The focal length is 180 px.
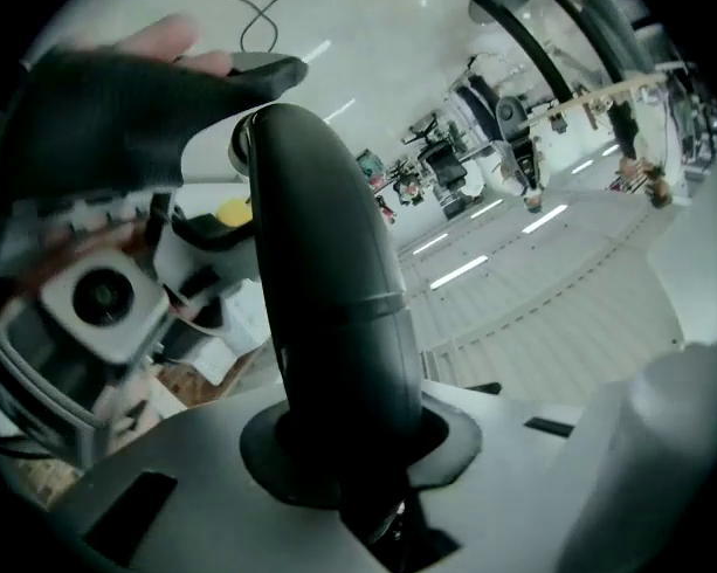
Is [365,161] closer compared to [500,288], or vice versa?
[365,161]

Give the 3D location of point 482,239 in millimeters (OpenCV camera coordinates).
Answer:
(3581, -1377, 4450)

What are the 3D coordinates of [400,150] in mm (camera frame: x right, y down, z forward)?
(825, -2681, 2945)

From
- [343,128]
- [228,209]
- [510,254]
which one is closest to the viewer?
[228,209]

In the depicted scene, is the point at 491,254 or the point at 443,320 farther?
the point at 491,254

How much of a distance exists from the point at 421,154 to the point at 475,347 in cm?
291.8

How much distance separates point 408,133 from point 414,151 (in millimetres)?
1853

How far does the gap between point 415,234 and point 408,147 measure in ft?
15.17

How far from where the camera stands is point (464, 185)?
8.530ft

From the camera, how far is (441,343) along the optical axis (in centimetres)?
238.3

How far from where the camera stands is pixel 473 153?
1.86m

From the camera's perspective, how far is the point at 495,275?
3038 mm

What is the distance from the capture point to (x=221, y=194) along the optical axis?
74.6 centimetres

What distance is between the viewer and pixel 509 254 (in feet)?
10.46

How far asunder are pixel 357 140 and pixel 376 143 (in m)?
0.54

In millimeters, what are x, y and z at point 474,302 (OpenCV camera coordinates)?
(2119, 288, 2915)

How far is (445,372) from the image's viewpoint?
2.19m

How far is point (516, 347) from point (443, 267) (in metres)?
3.21

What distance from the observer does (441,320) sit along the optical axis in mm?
3096

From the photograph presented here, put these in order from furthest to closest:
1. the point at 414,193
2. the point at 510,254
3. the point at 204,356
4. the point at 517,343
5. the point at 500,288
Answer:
the point at 414,193
the point at 510,254
the point at 500,288
the point at 517,343
the point at 204,356

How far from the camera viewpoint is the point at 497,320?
2.09m

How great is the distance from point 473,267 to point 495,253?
3.981 feet

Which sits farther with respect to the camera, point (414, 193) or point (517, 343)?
point (414, 193)
